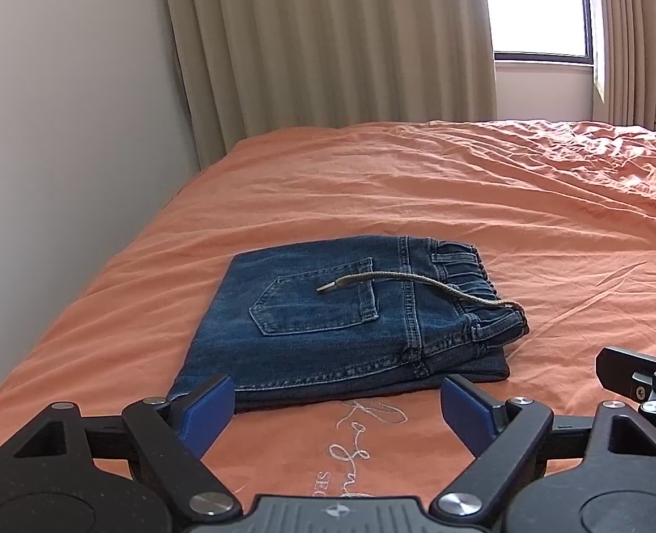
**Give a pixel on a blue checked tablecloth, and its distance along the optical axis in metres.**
not in view

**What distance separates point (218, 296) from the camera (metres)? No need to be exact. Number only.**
0.51

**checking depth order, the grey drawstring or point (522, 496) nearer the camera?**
point (522, 496)

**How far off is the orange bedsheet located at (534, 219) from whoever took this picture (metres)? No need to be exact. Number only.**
0.63

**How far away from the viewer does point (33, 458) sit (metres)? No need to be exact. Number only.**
0.06

